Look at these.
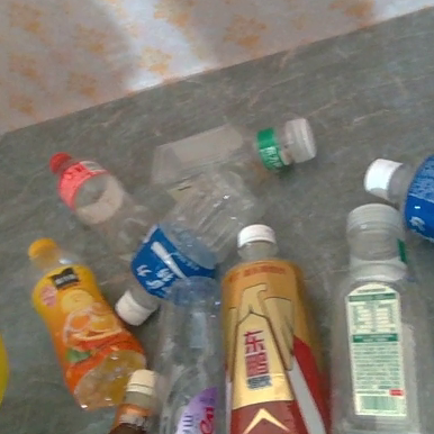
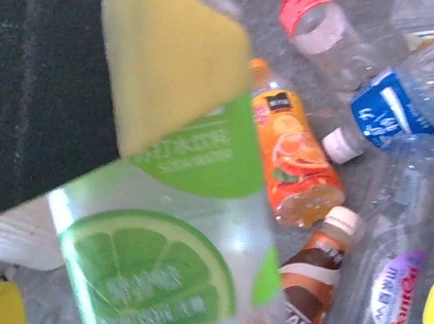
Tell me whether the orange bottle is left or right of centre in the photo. Right.
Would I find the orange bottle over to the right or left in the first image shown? Left.
